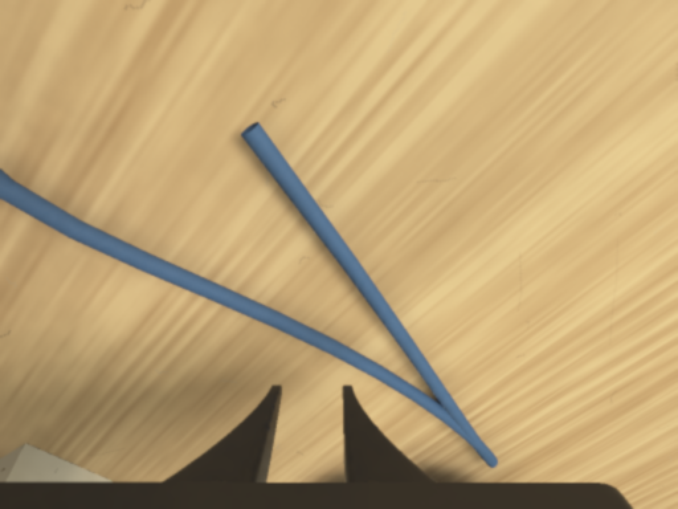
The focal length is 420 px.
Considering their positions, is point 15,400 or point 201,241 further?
point 15,400

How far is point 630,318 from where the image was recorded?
20.9 cm

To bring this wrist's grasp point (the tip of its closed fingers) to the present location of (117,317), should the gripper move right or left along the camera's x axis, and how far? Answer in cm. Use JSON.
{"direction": "left", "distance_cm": 7.7}

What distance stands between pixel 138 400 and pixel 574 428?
0.252 metres

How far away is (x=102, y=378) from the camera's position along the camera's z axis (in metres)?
0.184

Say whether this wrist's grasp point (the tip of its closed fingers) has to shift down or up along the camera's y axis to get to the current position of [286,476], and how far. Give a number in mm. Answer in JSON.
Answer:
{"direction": "down", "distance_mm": 79}

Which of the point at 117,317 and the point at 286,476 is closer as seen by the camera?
the point at 117,317

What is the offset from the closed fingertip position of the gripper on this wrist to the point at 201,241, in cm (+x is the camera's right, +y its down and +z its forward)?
(-3.9, -5.7, -1.1)

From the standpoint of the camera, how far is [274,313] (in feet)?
0.560

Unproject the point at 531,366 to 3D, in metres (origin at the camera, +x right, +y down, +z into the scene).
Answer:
(0.101, 0.059, 0.221)

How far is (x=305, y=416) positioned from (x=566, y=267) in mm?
145

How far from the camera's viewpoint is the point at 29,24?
110mm

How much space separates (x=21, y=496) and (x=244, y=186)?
0.320 ft

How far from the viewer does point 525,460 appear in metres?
0.277

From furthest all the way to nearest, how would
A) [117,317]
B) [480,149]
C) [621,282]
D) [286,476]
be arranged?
[286,476] → [621,282] → [117,317] → [480,149]

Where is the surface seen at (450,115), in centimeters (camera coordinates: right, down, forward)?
(3.7, -4.5, 13.9)

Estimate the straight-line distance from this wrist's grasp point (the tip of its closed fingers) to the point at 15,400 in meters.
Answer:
0.134

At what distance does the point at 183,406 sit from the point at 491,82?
0.622 ft

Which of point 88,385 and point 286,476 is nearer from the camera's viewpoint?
point 88,385

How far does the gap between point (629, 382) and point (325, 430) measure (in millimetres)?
176

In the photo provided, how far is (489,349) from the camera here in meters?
0.208

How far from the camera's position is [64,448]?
208 mm

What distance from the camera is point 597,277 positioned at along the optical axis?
0.190 m

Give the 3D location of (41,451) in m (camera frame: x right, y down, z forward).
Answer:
(-0.144, 0.096, 0.205)

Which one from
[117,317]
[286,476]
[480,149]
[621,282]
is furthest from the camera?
[286,476]

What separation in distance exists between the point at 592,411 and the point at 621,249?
0.124m

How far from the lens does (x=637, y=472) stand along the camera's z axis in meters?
0.310
